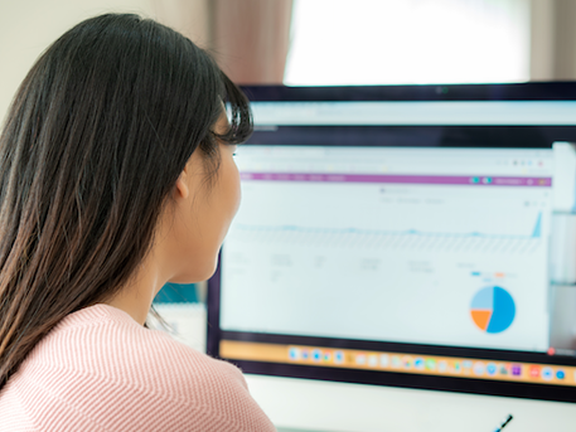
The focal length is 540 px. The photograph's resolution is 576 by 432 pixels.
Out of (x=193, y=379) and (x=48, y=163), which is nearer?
(x=193, y=379)

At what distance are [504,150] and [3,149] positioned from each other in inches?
18.7

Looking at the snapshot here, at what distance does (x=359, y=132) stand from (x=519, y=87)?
0.18m

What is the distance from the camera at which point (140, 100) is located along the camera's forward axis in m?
0.42

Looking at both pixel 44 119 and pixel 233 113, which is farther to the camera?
pixel 233 113

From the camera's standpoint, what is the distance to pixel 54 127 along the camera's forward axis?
0.42 meters

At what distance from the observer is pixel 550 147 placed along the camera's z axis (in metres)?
0.56

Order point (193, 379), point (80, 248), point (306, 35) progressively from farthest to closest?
point (306, 35)
point (80, 248)
point (193, 379)

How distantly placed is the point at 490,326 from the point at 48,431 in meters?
0.44

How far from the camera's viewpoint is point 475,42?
1.90 meters

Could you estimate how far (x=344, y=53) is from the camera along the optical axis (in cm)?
186

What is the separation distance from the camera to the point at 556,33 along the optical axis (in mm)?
1899

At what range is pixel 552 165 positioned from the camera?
554 millimetres

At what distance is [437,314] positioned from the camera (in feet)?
1.96

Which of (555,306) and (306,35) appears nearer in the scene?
(555,306)

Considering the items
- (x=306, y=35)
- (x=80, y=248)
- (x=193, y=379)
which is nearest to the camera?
(x=193, y=379)

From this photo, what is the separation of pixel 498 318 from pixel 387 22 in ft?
4.96

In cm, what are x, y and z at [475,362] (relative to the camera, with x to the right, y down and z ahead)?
(21, 16, 58)

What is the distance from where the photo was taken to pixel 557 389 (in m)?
0.55

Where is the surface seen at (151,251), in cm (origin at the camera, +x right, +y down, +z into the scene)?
(-11, 3, 46)

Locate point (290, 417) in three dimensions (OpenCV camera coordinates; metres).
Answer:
(0.00, 0.24, 0.64)

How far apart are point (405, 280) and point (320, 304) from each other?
104 mm

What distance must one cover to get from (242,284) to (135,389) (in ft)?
1.10
